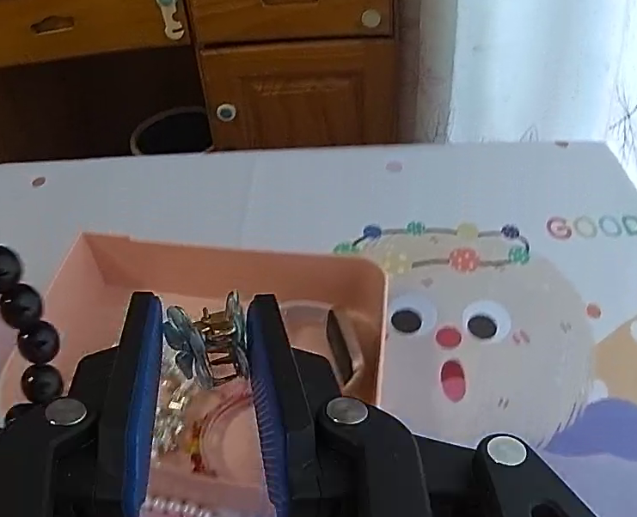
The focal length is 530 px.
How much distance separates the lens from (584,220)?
34.7cm

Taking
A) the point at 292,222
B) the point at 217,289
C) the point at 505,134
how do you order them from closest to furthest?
1. the point at 217,289
2. the point at 292,222
3. the point at 505,134

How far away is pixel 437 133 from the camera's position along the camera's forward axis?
0.688 meters

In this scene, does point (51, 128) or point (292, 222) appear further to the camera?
point (51, 128)

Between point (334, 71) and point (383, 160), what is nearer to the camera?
point (383, 160)

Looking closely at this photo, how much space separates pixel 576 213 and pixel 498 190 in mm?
63

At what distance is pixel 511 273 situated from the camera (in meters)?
0.320

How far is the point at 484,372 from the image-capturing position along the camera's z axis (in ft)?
0.902

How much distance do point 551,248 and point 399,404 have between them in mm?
153

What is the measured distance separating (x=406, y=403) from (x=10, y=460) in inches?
8.92

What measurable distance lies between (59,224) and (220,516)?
250 millimetres

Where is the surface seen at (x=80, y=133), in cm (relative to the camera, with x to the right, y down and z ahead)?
(-62.0, -32.3, 125.8)

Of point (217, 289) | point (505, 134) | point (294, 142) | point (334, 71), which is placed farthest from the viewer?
point (294, 142)

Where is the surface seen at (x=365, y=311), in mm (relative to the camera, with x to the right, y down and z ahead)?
(26, 28, 282)

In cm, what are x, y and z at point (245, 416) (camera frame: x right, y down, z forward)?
(-3.4, 8.0, 25.8)

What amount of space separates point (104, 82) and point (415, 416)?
1.174 metres

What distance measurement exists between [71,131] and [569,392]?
4.225 ft

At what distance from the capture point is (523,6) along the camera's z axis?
0.430m

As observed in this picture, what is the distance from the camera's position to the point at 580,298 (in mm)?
303

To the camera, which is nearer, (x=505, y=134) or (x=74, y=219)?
(x=74, y=219)

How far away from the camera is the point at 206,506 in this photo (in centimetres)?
22.3

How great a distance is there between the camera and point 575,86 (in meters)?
0.455

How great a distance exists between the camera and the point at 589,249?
1.081 ft
